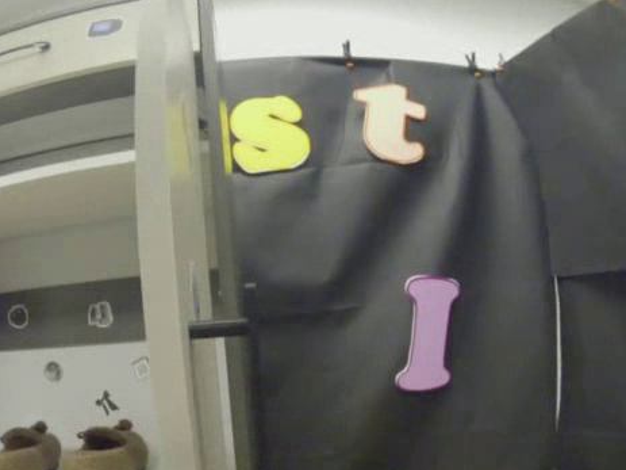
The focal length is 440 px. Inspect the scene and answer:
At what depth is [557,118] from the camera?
97.1 centimetres

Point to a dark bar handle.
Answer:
(252, 409)

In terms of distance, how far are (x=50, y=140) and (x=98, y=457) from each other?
60.6cm

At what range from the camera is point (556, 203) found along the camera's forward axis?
1.014 m

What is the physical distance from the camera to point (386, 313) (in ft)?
3.220

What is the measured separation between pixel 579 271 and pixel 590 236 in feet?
0.345

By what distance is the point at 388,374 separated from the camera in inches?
37.13

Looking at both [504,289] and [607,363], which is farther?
[504,289]

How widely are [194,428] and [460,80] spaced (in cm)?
131.2

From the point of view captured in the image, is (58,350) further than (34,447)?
Yes

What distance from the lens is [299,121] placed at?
43.63 inches

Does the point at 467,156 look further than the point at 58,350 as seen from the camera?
Yes

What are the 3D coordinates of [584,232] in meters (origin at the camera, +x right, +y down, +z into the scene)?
(0.665, -0.059, 0.913)

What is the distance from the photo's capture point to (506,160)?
1.109 metres

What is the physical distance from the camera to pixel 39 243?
26.69 inches

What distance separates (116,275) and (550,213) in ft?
3.418

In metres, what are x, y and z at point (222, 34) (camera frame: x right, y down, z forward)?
(-0.234, -0.724, 1.192)

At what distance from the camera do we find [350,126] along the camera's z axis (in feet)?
3.629
